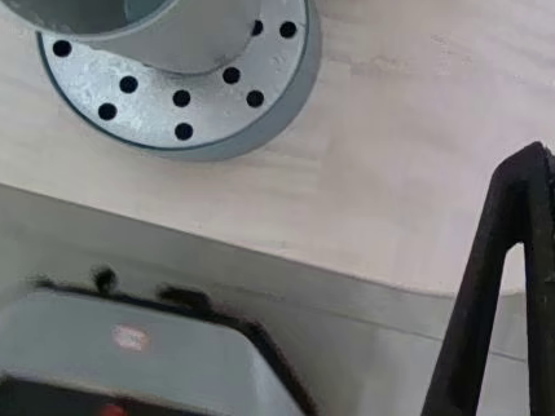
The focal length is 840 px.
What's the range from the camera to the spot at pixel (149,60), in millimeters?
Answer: 343
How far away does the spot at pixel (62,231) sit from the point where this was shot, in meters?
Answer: 1.234
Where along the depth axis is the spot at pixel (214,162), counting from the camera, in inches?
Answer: 17.0
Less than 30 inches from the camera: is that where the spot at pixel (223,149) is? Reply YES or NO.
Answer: YES
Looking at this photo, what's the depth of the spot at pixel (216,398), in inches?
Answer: 37.7
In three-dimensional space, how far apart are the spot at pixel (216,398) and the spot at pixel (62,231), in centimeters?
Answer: 39.5
